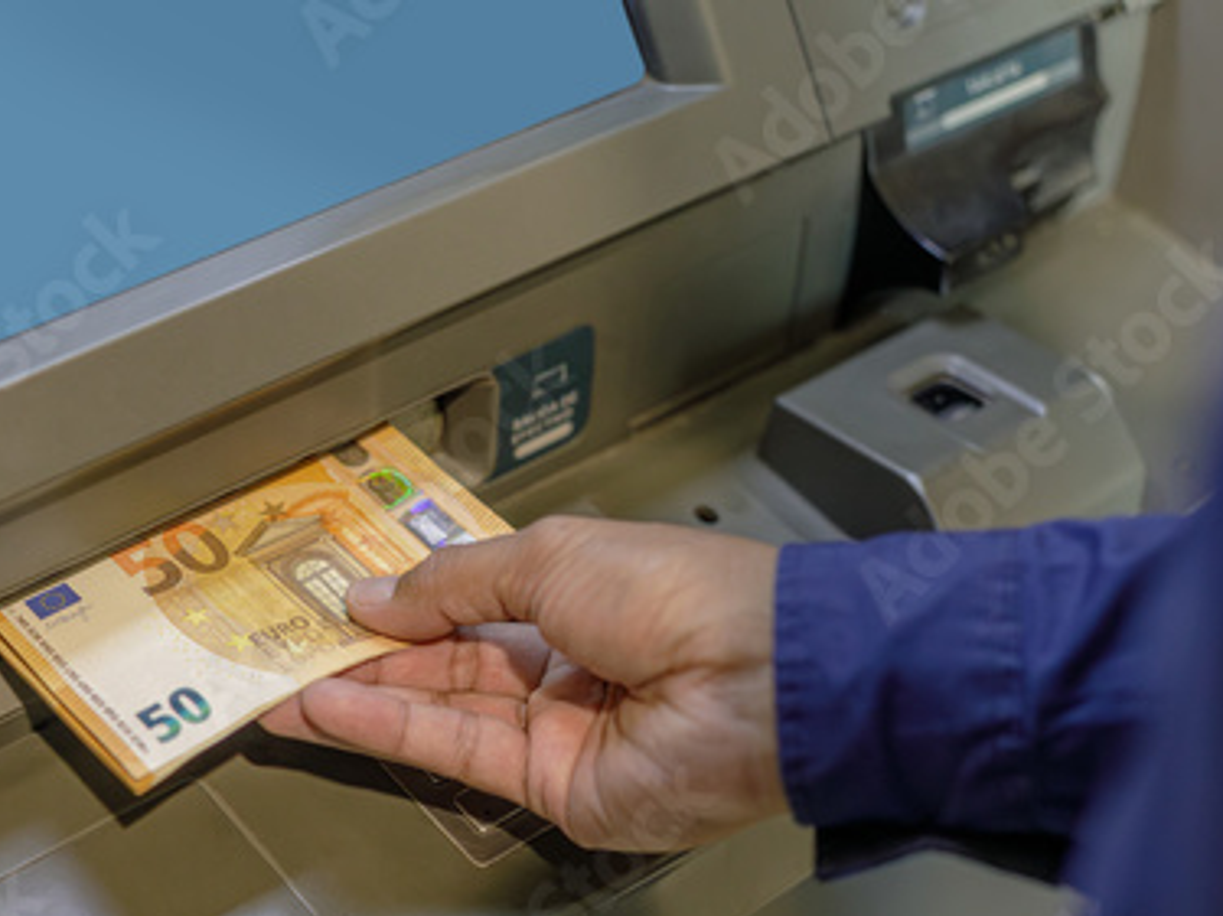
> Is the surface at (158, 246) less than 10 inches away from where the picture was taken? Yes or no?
no
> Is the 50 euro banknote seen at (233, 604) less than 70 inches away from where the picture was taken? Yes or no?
yes
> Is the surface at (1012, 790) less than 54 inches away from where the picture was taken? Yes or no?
yes
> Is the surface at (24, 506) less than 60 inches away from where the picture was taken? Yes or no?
yes
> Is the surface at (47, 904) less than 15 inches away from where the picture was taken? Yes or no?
no
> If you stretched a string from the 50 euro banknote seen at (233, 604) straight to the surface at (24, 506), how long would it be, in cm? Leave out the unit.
7.2
